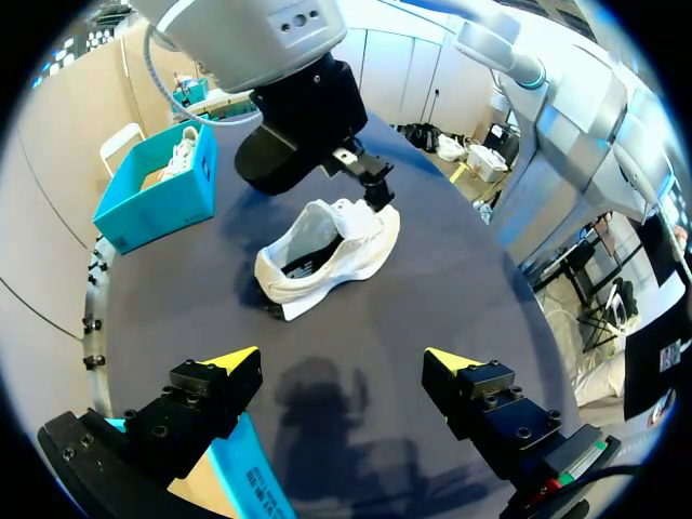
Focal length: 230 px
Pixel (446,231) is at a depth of 482mm.
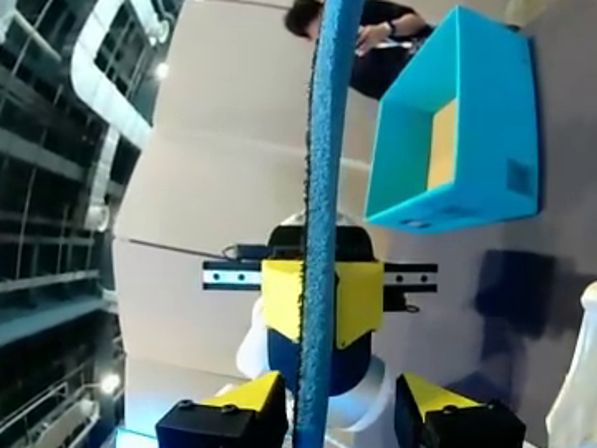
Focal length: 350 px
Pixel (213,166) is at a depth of 1811mm.
